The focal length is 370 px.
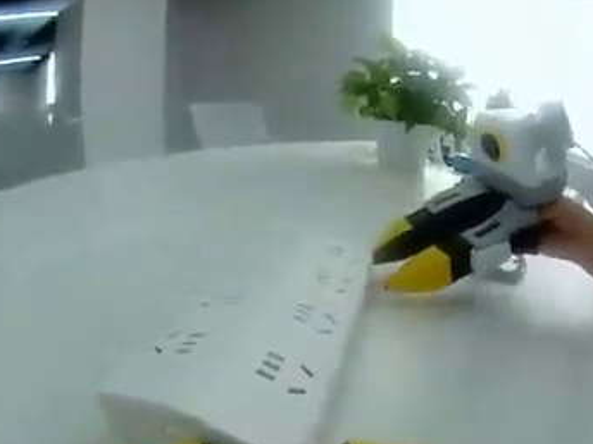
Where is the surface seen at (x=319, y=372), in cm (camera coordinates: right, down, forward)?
(1.0, 5.9, 13.5)

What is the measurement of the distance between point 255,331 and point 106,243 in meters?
0.231

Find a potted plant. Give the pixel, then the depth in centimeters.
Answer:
[405,97], 86.3 centimeters

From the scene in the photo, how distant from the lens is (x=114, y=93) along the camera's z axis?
224.3 centimetres

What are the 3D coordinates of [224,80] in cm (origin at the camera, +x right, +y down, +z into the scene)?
(-61.1, -129.2, 306.8)

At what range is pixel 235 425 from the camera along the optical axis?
0.328 ft

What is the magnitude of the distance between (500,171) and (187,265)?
0.843 feet

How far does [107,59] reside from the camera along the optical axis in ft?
6.955

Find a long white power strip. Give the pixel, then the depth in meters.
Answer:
(255, 362), 0.130 meters

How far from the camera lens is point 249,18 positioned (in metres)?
2.781

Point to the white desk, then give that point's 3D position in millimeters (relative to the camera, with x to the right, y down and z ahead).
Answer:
[528,431], at (126, 103, 140)

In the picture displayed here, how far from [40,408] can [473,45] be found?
2480mm

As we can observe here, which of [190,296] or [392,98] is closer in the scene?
[190,296]

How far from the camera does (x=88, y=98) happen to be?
2.095m

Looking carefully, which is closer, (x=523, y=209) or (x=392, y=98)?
(x=523, y=209)

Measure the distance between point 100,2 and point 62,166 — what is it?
1.845 meters

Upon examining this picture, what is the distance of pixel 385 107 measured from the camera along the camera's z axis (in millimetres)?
876

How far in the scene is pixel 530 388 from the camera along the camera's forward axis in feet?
0.561

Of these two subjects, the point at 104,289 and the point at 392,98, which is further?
the point at 392,98

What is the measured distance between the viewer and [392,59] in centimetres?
89.9
